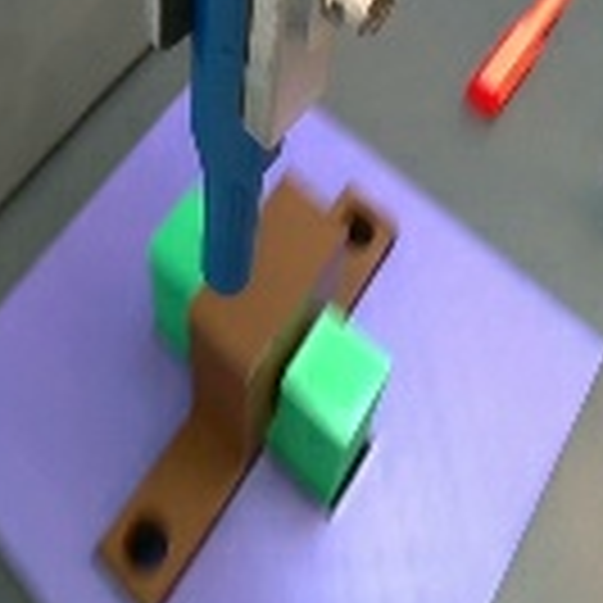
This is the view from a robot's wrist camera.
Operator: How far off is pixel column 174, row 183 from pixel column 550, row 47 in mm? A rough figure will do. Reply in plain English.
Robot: Pixel column 550, row 47 and pixel column 174, row 183 sit about 283 mm from each other.
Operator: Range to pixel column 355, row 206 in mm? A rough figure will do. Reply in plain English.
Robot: Pixel column 355, row 206 appears at a camera distance of 363 mm.
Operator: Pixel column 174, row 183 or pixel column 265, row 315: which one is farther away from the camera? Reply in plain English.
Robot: From the camera's viewpoint, the farther of pixel column 174, row 183 and pixel column 265, row 315 is pixel column 174, row 183.
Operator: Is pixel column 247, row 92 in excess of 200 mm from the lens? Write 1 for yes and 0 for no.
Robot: 0
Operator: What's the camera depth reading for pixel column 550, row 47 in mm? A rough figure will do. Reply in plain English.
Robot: The z-distance from the camera to pixel column 550, row 47 is 502 mm.
